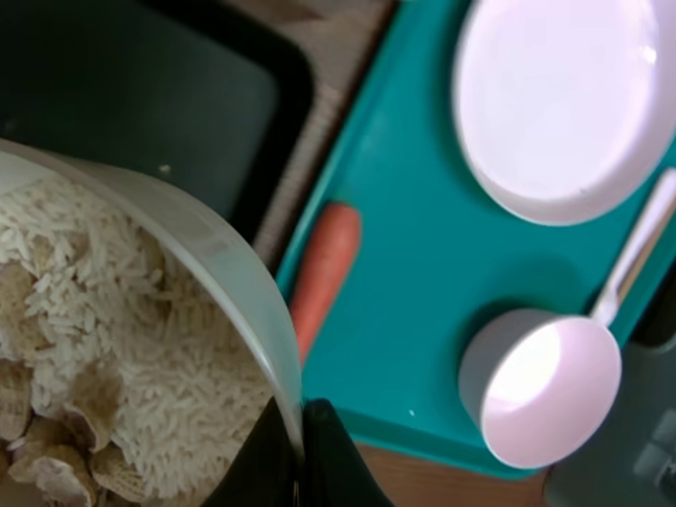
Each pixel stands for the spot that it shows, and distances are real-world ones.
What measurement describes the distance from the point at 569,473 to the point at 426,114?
349 millimetres

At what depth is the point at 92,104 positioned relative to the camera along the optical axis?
227mm

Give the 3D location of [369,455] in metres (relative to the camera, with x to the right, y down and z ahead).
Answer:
(0.024, 0.157, 0.357)

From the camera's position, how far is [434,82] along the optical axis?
0.294m

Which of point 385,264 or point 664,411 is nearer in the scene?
point 385,264

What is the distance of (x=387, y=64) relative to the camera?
0.894ft

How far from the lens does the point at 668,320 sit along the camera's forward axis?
41.0cm

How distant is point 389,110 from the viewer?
0.288m

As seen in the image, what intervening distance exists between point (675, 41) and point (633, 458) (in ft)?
1.041

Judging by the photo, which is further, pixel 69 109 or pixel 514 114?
pixel 514 114

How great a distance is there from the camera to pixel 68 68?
22.0 cm

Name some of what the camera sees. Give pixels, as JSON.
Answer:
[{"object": "rice bowl", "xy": [231, 276]}]

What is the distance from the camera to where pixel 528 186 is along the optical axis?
33.4 centimetres

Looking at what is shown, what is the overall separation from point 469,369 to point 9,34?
13.56 inches

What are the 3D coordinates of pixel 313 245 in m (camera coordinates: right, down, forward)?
(-0.015, -0.005, 0.270)

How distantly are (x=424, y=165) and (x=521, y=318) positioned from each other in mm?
133

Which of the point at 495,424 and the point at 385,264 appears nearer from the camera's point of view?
the point at 385,264

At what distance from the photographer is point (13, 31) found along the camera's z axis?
0.682ft
